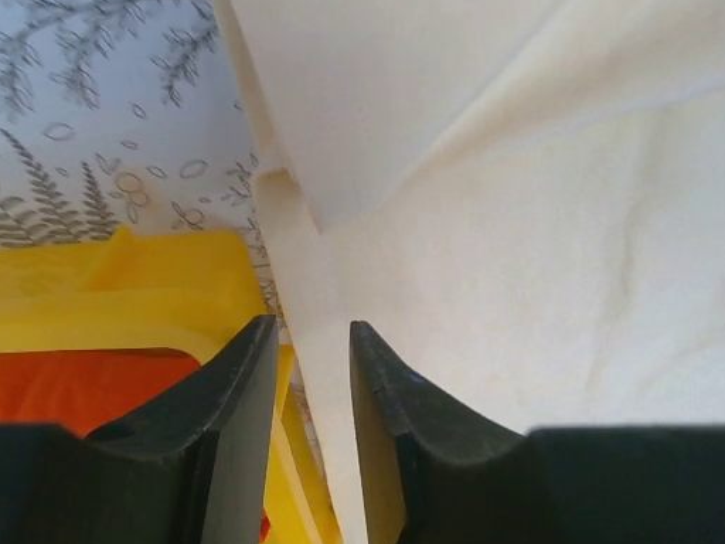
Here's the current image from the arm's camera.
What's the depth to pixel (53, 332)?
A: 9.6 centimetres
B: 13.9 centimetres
B
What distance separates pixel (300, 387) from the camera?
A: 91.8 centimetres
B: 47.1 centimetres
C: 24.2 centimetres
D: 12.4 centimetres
C
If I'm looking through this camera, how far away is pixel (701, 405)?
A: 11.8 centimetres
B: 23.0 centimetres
B
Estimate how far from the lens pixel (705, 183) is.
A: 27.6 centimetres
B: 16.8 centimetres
B
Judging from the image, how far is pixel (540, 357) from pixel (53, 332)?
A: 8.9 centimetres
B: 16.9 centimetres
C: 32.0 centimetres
B
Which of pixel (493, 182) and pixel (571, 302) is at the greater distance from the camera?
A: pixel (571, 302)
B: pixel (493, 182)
A
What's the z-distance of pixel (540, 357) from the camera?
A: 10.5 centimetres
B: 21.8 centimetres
B
